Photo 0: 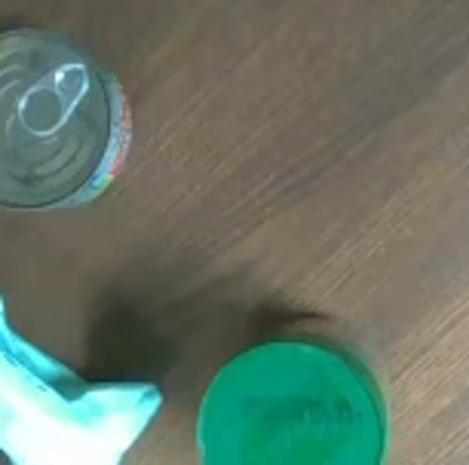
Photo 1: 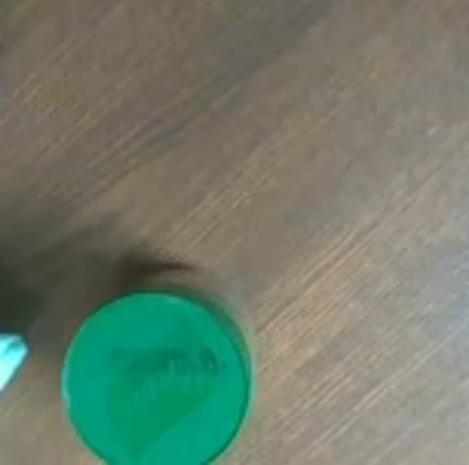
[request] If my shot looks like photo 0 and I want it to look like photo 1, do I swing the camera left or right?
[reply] right
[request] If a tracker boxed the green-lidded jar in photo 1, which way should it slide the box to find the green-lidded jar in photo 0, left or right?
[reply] right
